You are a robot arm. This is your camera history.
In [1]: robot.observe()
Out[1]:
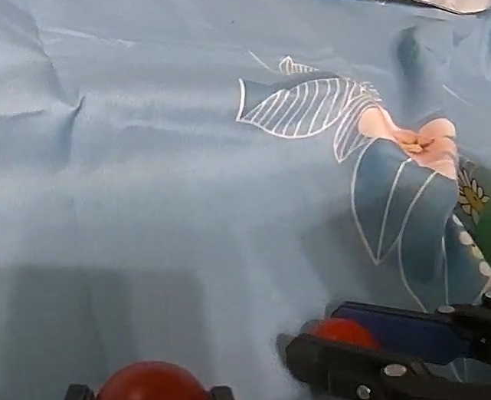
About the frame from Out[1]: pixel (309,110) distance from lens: 26.7 cm.
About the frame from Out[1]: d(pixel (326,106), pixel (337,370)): 16.8 cm.
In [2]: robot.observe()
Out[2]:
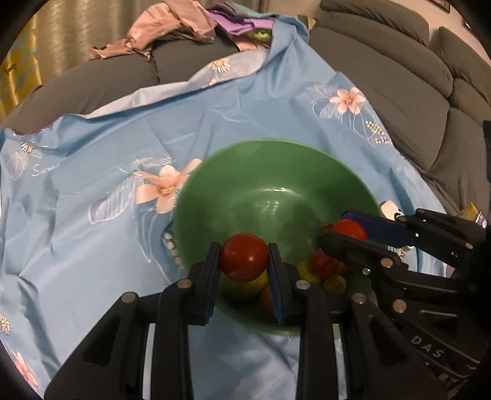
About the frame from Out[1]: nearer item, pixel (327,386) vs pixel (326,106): Pixel (327,386).
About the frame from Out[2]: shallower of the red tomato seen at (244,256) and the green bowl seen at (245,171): The red tomato.
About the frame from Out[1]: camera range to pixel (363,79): 37.6 cm.
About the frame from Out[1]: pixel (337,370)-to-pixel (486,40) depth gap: 47.9 cm.
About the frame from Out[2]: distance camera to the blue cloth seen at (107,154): 30.0 cm.
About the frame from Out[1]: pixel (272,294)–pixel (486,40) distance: 63.6 cm.
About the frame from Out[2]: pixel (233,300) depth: 15.5 cm.
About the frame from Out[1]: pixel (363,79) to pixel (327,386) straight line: 28.6 cm.
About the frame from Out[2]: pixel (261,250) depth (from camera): 10.5 cm.
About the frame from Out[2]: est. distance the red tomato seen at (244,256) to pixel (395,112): 67.9 cm.
